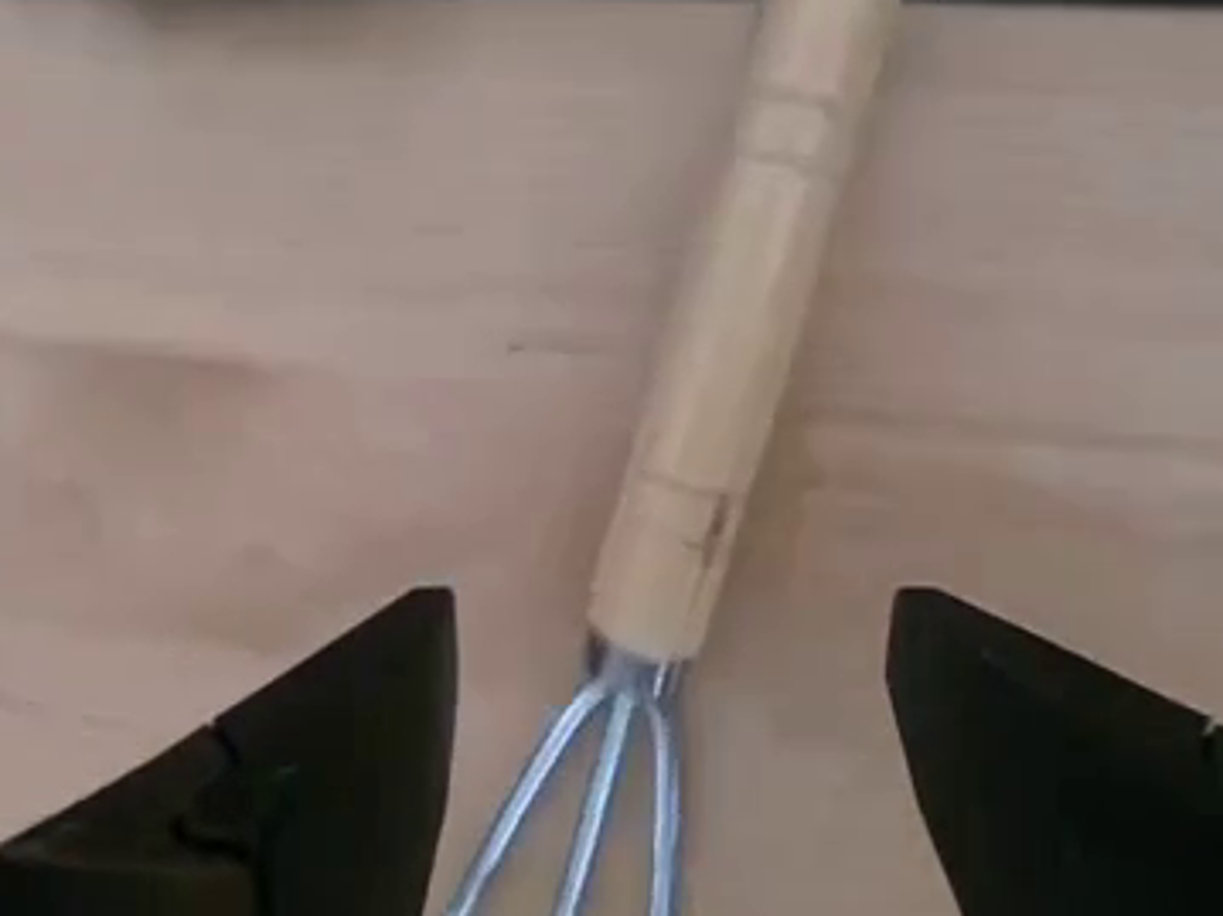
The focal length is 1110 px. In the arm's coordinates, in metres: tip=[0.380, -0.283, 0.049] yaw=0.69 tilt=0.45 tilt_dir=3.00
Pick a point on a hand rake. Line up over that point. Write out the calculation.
Hand rake: pixel (683, 481)
Where the gripper would land: (764, 582)
Gap right in the picture ≈ -0.009 m
Gap up in the picture ≈ 0.015 m
Picture right, in the arm's axes = (cos(yaw), sin(yaw)) = (cos(0.69), sin(0.69)) = (0.771, 0.637)
Picture up, in the arm's axes = (-sin(yaw), cos(yaw)) = (-0.637, 0.771)
Move = gap right × picture right + gap up × picture up = -0.009 × (0.771, 0.637) + 0.015 × (-0.637, 0.771) = (-0.016, 0.006) m
Goal = tip + move = (0.380, -0.283) + (-0.016, 0.006) = (0.364, -0.277) m
Length of the move = √((-0.016)² + 0.006²) = 0.017 m
Lined up to begin with (within 0.02 m)? 0.017 < 0.02, so yes
